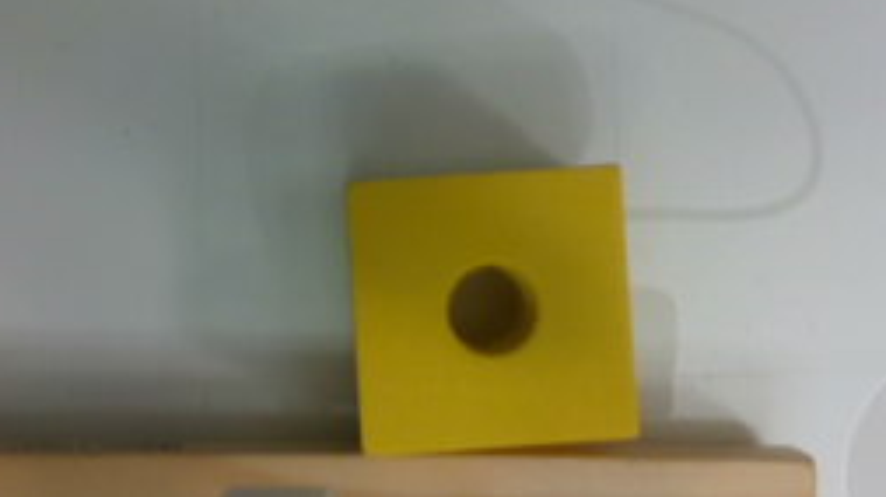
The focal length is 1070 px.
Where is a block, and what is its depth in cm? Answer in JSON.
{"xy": [492, 299], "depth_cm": 21.5}
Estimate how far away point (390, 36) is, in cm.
22.1
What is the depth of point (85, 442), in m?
0.218
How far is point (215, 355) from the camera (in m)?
0.221
